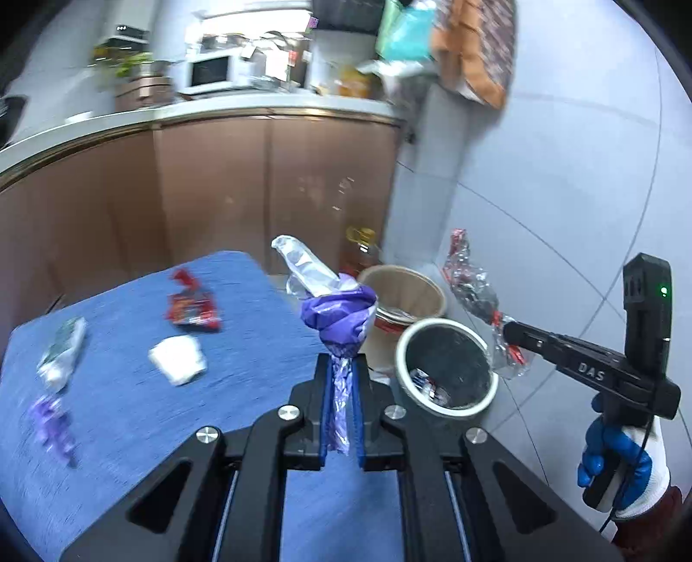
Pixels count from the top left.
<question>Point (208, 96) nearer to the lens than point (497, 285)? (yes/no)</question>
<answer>No.</answer>
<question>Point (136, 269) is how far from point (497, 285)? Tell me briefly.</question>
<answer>Straight-line distance, point (497, 285) to point (136, 269): 110.4 centimeters.</answer>
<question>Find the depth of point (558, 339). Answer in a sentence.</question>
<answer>From the lens, point (558, 339) is about 15.0 centimeters away.</answer>
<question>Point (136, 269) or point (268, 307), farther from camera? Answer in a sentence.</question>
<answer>When point (136, 269) and point (268, 307) are compared by camera distance, the farther is point (136, 269).</answer>
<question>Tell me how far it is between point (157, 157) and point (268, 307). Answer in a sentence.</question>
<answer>Measured in 3D, the distance from point (157, 157) to point (268, 307) is 86.0 centimeters.</answer>
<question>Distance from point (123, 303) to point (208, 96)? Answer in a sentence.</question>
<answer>The direct distance between point (208, 96) and point (123, 303) works out to 127.7 centimeters.</answer>
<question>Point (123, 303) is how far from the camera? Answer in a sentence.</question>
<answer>The estimated depth of point (123, 303) from the camera is 32.8 centimeters.</answer>
